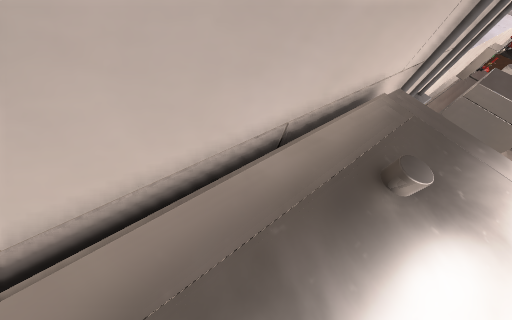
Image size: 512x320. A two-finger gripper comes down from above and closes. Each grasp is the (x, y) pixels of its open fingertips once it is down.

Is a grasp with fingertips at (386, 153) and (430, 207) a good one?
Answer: Yes

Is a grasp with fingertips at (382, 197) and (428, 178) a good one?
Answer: Yes

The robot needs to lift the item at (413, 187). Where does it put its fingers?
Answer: [[380, 159], [422, 201]]

